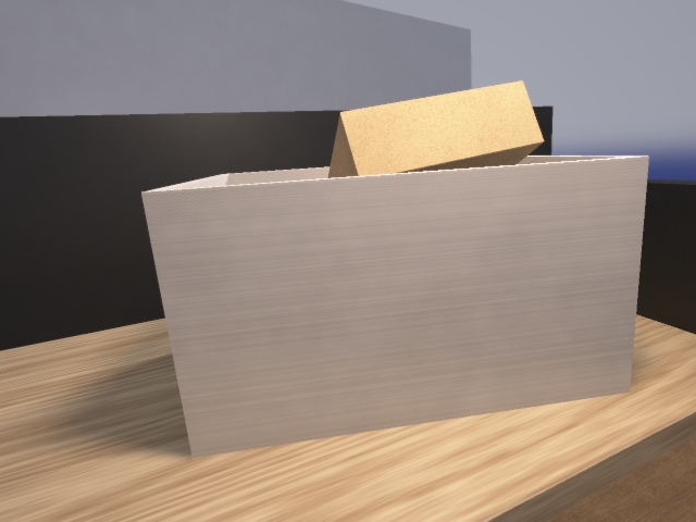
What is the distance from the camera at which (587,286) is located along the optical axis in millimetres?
375

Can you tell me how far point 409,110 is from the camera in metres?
0.420

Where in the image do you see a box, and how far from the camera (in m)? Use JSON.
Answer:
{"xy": [437, 133], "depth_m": 0.419}

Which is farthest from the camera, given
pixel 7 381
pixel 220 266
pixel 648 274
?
pixel 7 381

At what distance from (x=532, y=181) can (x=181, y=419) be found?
1.274 ft

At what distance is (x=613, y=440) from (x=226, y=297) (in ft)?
1.079

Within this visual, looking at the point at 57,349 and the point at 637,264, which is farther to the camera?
the point at 57,349

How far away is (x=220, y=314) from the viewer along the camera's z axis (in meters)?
0.355

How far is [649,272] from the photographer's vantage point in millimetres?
520

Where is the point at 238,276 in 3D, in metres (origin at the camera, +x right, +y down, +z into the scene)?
(-0.083, 0.012, 0.349)

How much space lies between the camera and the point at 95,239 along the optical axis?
36.59 inches

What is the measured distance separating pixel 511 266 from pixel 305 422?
0.219m

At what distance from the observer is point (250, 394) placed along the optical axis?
373mm

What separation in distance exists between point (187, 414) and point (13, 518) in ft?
0.421

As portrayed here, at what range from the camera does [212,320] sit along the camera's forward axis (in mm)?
355

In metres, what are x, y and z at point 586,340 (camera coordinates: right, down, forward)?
(0.217, 0.073, 0.387)

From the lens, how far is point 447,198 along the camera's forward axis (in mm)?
347

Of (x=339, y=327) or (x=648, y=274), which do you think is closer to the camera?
(x=339, y=327)
